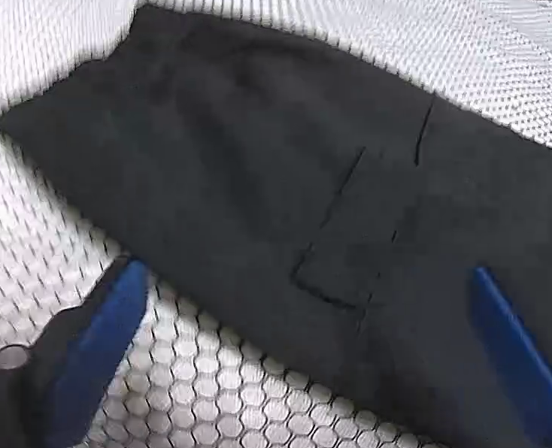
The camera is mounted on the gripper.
The scene depth at the spot at pixel x=10, y=363 is 74 mm.
The camera is separated from the spot at pixel x=507, y=378 by 86 mm.
The scene depth at the spot at pixel x=205, y=273 is 178 mm.
Ranking the spot at pixel x=441, y=154 and the spot at pixel x=410, y=400 by depth, the farther comes out as the spot at pixel x=441, y=154.
Along the camera's viewing axis, the spot at pixel x=525, y=98 is 304 mm out.
Taking depth into account, the spot at pixel x=507, y=378 and the spot at pixel x=10, y=363 are 97 mm apart.
